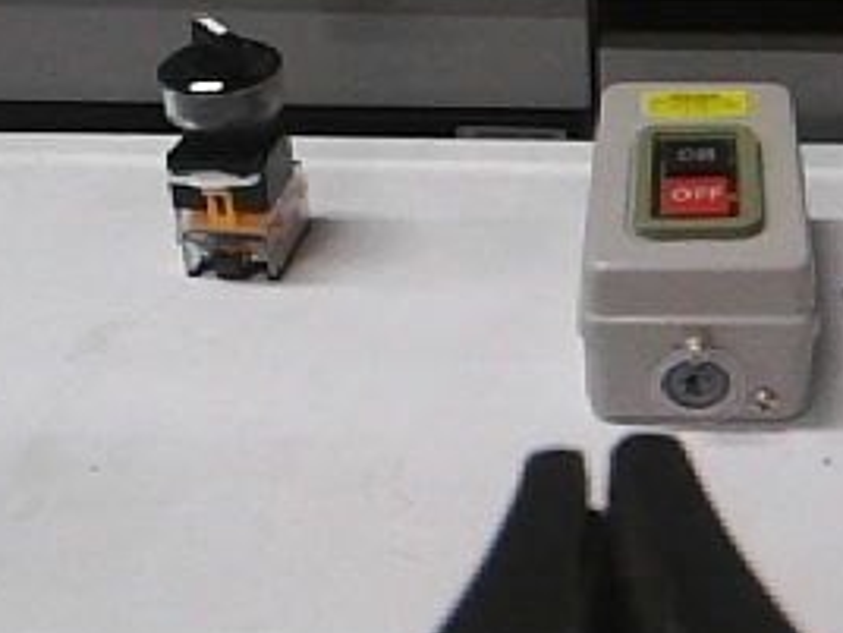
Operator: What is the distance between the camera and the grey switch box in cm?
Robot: 37 cm
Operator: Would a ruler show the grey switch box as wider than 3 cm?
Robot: yep
